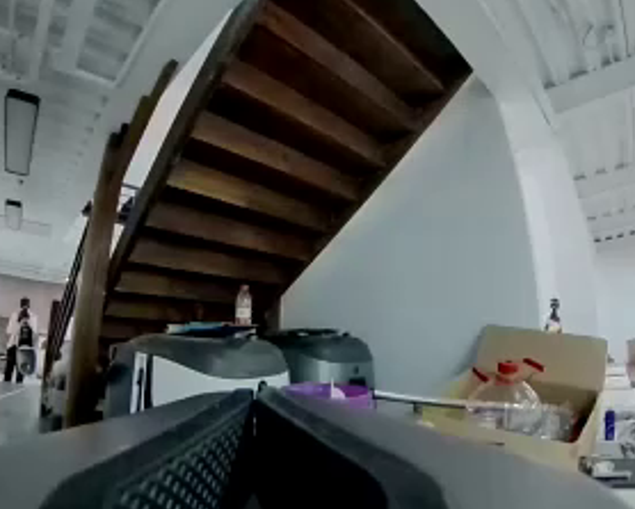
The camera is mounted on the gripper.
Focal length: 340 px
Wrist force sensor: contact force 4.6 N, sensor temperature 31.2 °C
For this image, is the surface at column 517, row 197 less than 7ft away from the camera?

yes

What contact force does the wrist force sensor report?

The wrist force sensor reports a contact force of 4.6 N.

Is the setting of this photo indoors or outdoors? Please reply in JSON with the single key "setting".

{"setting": "indoors"}

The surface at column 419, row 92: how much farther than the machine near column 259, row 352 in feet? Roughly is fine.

2

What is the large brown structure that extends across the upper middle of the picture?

A wooden staircase

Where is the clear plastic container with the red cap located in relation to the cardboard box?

The clear plastic container with the red cap is in the open cardboard box.

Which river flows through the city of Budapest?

The Danube flows through Budapest.

